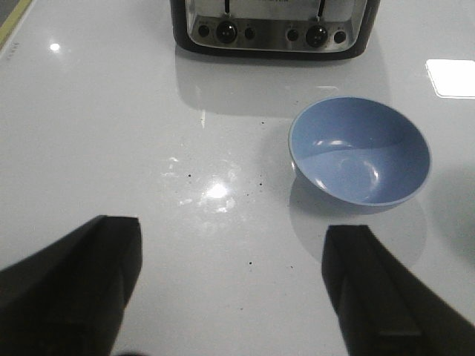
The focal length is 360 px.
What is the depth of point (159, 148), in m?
0.414
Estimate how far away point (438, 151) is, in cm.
41.5
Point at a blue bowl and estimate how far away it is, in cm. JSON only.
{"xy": [358, 153], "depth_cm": 40.6}
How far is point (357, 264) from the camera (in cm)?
9.0
